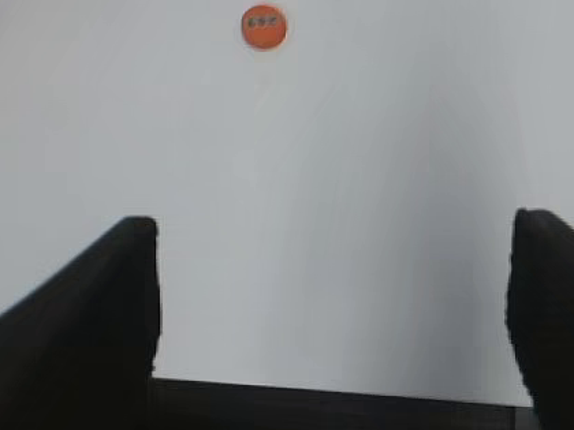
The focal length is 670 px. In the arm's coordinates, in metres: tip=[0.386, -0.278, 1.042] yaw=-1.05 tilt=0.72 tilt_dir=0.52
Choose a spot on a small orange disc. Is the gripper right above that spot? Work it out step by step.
Small orange disc: at (261, 26)
Spot straight below the gripper: (330, 309)
Gap right in the image ≈ -0.044 m
Gap up in the image ≈ 0.182 m
Image right, in the arm's axes = (cos(yaw), sin(yaw)) = (cos(-1.05), sin(-1.05)) = (0.498, -0.867)
Image up, in the arm's axes = (-sin(yaw), cos(yaw)) = (0.867, 0.498)
Move = gap right × image right + gap up × image up = -0.044 × (0.498, -0.867) + 0.182 × (0.867, 0.498) = (0.136, 0.129) m
New position = tip + move = (0.386, -0.278) + (0.136, 0.129) = (0.522, -0.149) m
Distance to move = √(0.136² + 0.129²) = 0.187 m
Lined up (within 0.02 m)? 0.187 ≥ 0.02, so no
